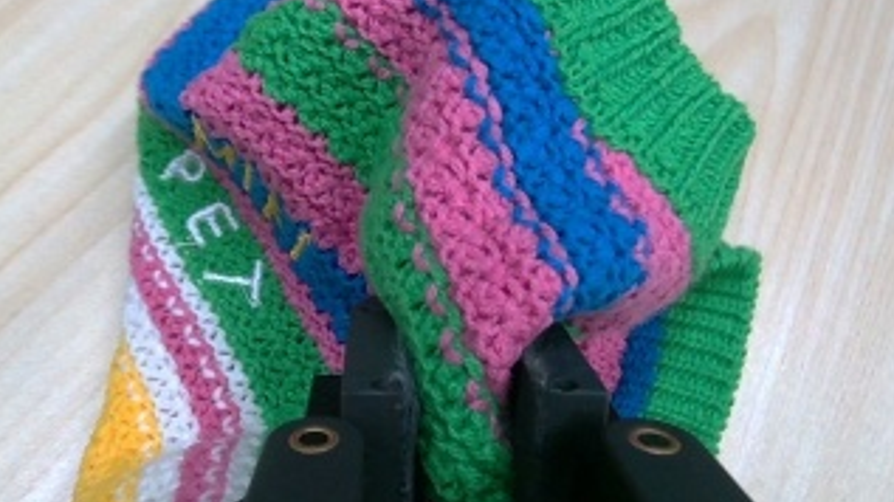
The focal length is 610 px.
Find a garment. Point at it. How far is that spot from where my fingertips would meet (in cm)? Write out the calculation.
Where the fingertips would meet: at (444, 345), depth: about 11.4 cm
Garment: at (447, 139), depth: about 8.2 cm
Ahead = object depth - fingertip depth = 8.2 - 11.4 = -3.2 cm
Right of the fingertips: about -0.2 cm
Down from the fingertips: about -3.0 cm
Distance = sqrt(ahead^2 + right^2 + down^2) = sqrt((-3.2)^2 + (-0.2)^2 + (-3.0)^2) = 4.4 cm
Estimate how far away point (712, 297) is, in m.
0.117
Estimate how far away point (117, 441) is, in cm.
10.2
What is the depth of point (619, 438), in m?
0.068
